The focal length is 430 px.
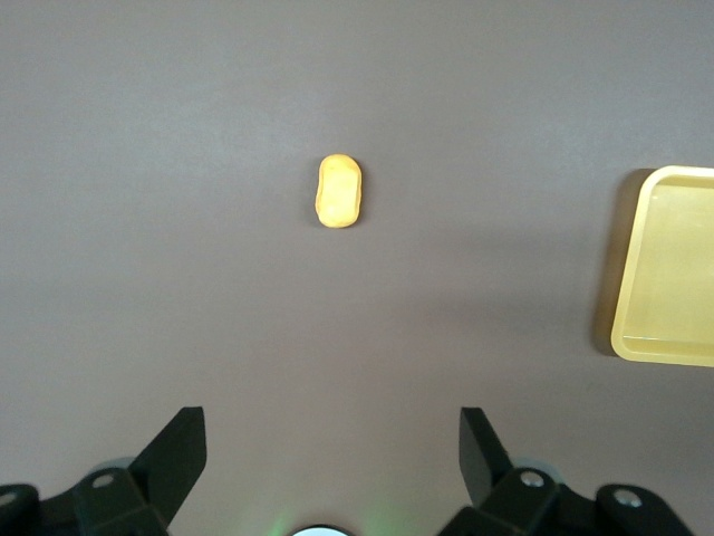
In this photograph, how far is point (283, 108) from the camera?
569 millimetres

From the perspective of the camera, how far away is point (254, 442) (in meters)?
0.67

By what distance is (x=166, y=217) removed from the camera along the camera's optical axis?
604 millimetres

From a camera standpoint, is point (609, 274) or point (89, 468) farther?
point (89, 468)

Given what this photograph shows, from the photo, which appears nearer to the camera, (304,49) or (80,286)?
(304,49)

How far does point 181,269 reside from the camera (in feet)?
2.03

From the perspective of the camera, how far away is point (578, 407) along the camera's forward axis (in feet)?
2.08

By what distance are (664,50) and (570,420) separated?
1.678 feet

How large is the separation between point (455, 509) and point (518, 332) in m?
0.30

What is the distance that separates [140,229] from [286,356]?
276 millimetres

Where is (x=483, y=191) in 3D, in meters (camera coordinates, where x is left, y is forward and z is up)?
(-0.165, 0.578, 0.109)

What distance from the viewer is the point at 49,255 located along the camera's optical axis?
0.62 meters

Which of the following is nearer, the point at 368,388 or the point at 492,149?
the point at 492,149

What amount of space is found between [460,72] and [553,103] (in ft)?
0.42

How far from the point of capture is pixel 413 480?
0.67 meters

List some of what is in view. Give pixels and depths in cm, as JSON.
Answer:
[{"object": "potato", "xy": [338, 191], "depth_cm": 53.4}, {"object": "tray", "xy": [671, 268], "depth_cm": 59.0}]

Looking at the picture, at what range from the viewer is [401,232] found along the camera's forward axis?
23.42 inches

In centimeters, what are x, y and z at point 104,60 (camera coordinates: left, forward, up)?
(33.8, 56.5, 27.9)
